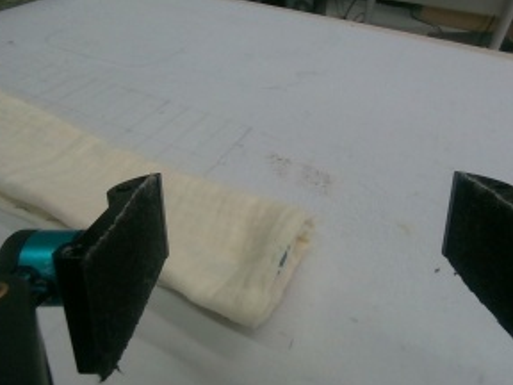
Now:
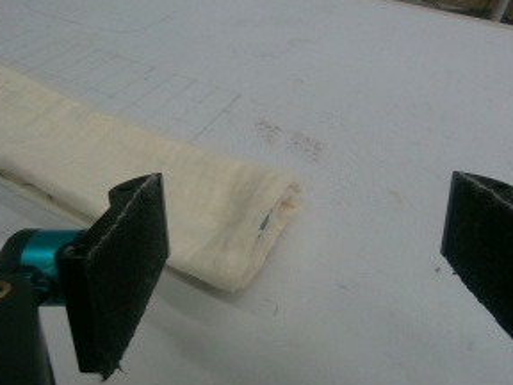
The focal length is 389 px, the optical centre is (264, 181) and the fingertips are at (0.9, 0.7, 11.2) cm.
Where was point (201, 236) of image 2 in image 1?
[223, 273]
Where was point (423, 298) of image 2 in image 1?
[433, 331]
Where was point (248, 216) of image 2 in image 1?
[267, 253]
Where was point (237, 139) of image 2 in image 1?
[250, 173]
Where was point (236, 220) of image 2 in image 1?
[255, 256]
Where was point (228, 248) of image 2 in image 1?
[250, 285]
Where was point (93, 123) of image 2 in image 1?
[114, 159]
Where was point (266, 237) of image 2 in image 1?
[284, 273]
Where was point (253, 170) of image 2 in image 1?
[270, 205]
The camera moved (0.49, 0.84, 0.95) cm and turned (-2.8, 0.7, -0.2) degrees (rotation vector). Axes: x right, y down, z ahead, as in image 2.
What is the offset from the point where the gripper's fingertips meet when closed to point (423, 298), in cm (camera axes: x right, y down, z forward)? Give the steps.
Same point in image 1: (433, 331)
Lens distortion: small, but there's too little parallax to triangulate reliably
Depth by eye ~ 17.2 cm
Right of the camera = (x - centre x) * depth / focal length = (423 - 264) * 17.2 / 389 = 7.0 cm
Down from the camera = (y - centre y) * depth / focal length = (298 - 181) * 17.2 / 389 = 5.2 cm
Offset = (right, down, depth) - fingertips = (7.0, 5.2, 17.2) - (0.9, 0.7, 11.2) = (6.1, 4.5, 6.0) cm
Is that point where the fingertips would close? no
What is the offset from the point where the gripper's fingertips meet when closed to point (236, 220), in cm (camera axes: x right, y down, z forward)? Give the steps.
Same point in image 1: (255, 256)
Lens distortion: small, but there's too little parallax to triangulate reliably
Depth by eye ~ 18.0 cm
Right of the camera = (x - centre x) * depth / focal length = (236 - 264) * 18.0 / 389 = -1.3 cm
Down from the camera = (y - centre y) * depth / focal length = (220 - 181) * 18.0 / 389 = 1.8 cm
Offset = (right, down, depth) - fingertips = (-1.3, 1.8, 18.0) - (0.9, 0.7, 11.2) = (-2.2, 1.1, 6.8) cm
Is that point where the fingertips would close? no
